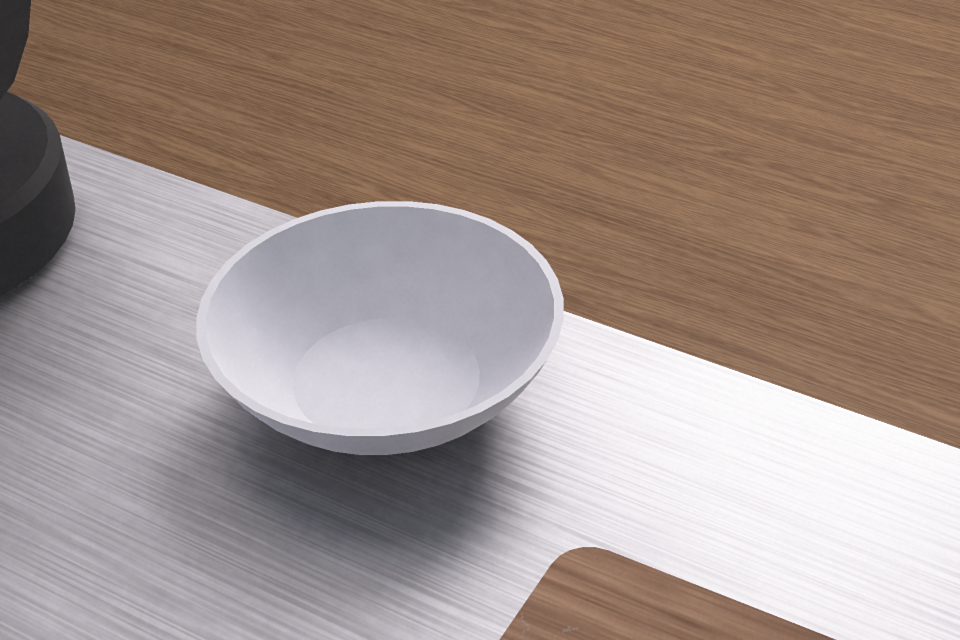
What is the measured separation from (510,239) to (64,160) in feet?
0.564

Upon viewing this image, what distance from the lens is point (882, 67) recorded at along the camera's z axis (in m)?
1.982

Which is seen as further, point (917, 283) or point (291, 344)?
point (917, 283)

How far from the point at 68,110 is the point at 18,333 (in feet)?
4.852

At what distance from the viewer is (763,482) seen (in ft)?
1.564

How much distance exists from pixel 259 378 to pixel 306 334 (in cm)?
3.0

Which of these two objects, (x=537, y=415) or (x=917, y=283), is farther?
(x=917, y=283)

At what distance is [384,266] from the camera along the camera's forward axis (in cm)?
53.7

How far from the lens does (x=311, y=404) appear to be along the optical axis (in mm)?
502

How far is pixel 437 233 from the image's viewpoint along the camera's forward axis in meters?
0.533

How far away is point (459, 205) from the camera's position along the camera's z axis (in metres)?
1.779

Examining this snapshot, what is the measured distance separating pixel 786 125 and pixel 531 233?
1.209 ft

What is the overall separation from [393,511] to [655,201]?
1.337 m

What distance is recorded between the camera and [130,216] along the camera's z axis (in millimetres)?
589

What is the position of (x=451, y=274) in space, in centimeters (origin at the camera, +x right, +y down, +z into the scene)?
(-1.0, -1.5, 53.2)

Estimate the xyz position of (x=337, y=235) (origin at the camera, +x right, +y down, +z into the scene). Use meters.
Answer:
(-0.048, -0.028, 0.533)

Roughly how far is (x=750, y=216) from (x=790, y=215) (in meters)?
0.044

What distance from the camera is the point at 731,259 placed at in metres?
1.692

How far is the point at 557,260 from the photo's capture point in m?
1.698

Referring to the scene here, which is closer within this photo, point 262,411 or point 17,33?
point 262,411

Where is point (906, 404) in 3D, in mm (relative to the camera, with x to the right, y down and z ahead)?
(406, 80, 1514)

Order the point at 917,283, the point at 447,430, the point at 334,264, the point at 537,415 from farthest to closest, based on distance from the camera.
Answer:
the point at 917,283 → the point at 334,264 → the point at 537,415 → the point at 447,430

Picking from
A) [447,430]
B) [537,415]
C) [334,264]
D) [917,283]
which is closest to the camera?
[447,430]
